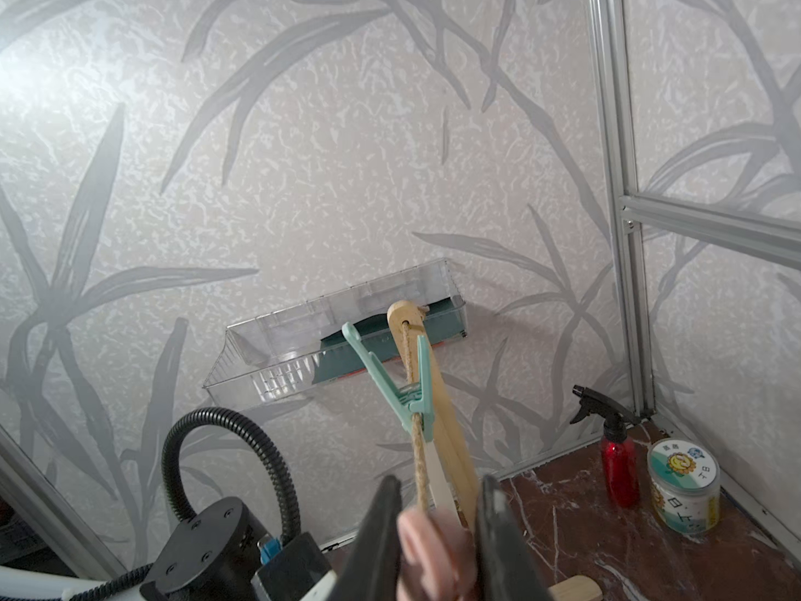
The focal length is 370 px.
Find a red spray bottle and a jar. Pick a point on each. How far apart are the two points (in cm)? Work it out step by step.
Red spray bottle: pixel (595, 403), depth ≈ 53.3 cm
Jar: pixel (683, 466), depth ≈ 50.8 cm
Offset in the image plane ≈ 13.3 cm
Depth offset = 53.3 - 50.8 = 2.5 cm
Total distance = √(offset in the image plane² + depth offset²) = √(13.3² + 2.5²) = 13.5 cm
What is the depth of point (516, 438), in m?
0.730
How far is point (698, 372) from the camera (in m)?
0.578
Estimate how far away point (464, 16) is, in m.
0.493
